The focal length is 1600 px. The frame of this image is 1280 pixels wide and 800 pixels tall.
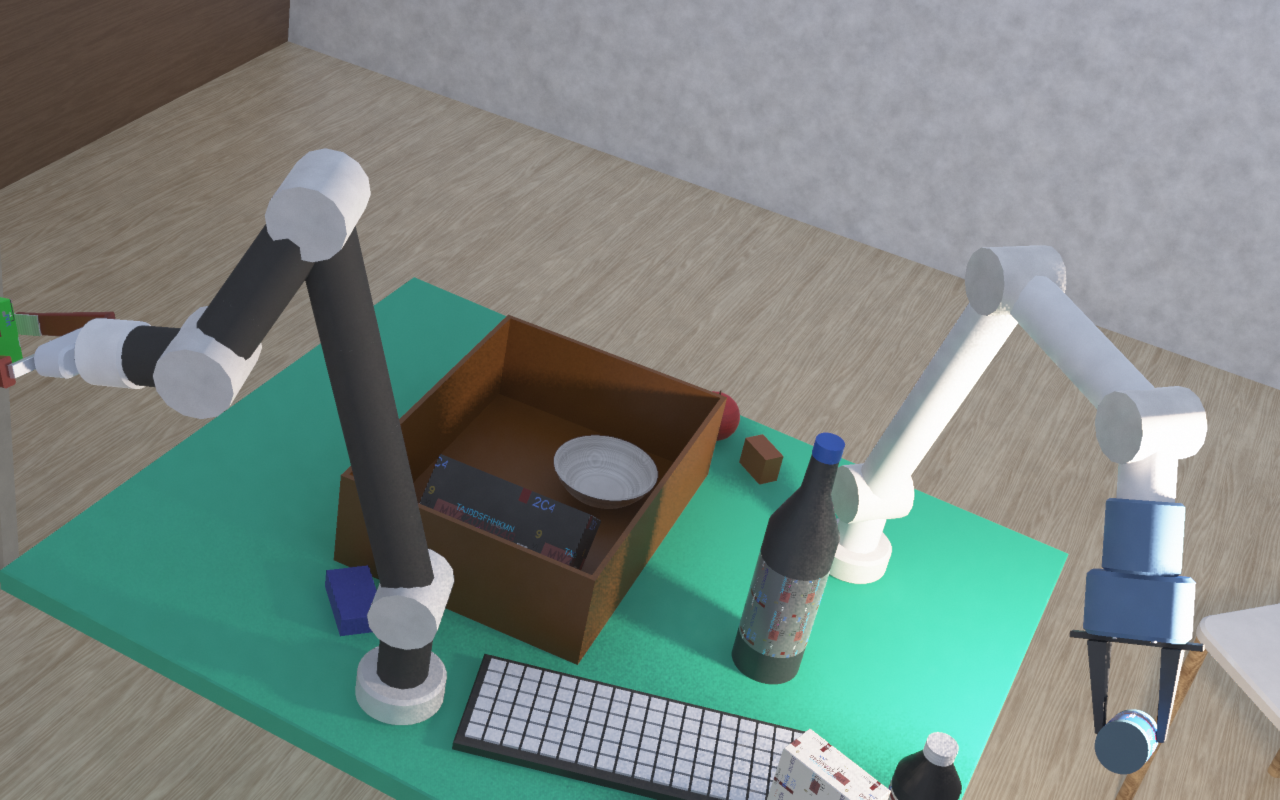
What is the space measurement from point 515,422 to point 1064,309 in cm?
76.8

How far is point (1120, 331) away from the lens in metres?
4.472

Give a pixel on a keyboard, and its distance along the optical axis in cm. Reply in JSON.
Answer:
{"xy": [617, 735], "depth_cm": 161.0}

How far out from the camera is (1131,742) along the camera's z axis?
1404 millimetres

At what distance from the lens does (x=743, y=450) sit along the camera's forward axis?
2.044 metres

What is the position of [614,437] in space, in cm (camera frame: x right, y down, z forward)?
(-3.3, 4.8, 204.6)

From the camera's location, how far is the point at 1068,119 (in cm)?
424.7

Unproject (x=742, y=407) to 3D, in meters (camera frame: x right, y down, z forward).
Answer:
(0.246, 0.018, 3.848)

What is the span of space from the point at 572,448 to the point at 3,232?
248.9 centimetres

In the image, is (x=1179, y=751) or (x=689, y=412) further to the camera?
(x=1179, y=751)

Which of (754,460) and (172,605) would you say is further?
(754,460)

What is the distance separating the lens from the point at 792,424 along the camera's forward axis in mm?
3825

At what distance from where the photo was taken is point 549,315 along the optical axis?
4037mm

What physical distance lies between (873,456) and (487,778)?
0.572 m

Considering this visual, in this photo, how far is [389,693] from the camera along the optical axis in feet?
5.178

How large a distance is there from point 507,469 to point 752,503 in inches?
12.06

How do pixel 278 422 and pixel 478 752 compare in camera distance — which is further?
pixel 278 422

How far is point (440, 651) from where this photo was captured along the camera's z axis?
168.7 centimetres
